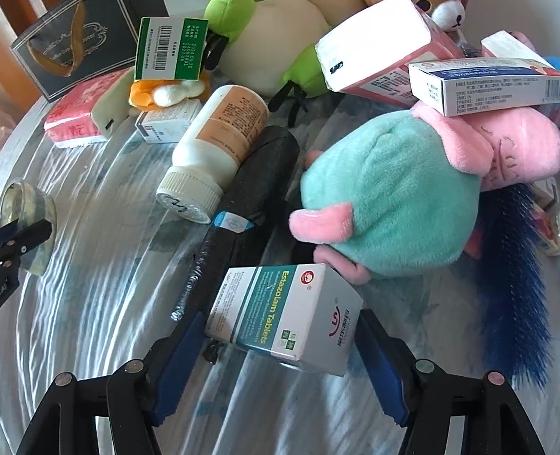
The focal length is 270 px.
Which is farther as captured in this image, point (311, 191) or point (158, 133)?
point (158, 133)

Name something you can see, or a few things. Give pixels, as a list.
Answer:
- dark blue bristly brush [513,276]

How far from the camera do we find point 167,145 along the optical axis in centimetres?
21.8

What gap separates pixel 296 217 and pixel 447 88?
105 mm

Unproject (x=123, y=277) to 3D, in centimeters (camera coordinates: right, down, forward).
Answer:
(-11.5, 3.5, 16.8)

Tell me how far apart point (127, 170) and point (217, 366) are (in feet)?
0.61

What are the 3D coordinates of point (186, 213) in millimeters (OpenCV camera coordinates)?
(-64, -10, 173)

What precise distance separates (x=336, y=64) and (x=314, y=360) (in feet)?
0.59

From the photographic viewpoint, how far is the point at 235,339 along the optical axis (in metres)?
0.10

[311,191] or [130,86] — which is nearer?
[311,191]

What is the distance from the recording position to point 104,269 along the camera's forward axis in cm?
17.3

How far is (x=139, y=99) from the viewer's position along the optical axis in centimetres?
18.9

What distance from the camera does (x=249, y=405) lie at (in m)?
0.13

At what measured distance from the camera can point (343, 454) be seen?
0.11 meters

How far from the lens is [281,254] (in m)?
0.17

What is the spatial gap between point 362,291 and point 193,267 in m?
0.10

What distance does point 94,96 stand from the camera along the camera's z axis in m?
0.21
